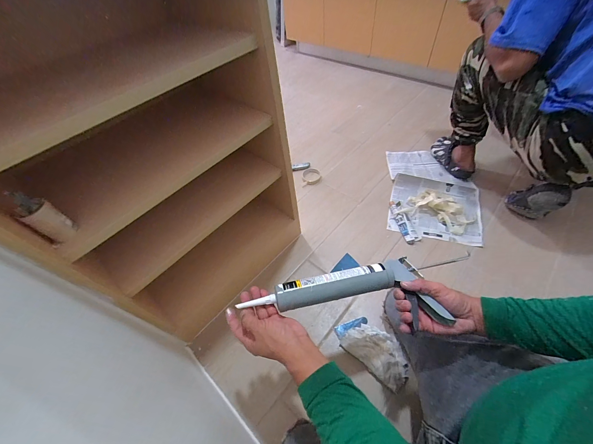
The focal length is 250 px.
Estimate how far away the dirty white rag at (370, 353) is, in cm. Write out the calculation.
Endpoints: (339, 324), (405, 384)
Physical span ≈ 22.9 cm
Span in the image = √((405 - 339)² + (384 - 324)²) = 89 px
Depth = focal length × physical span / span in the image = 250 × 22.9 / 89 = 64.3 cm
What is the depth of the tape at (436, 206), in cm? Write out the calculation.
Endpoints: (393, 206), (473, 220)
Physical span ≈ 29.2 cm
Span in the image = √((473 - 393)² + (220 - 206)²) = 81 px
Depth = focal length × physical span / span in the image = 250 × 29.2 / 81 = 90.1 cm
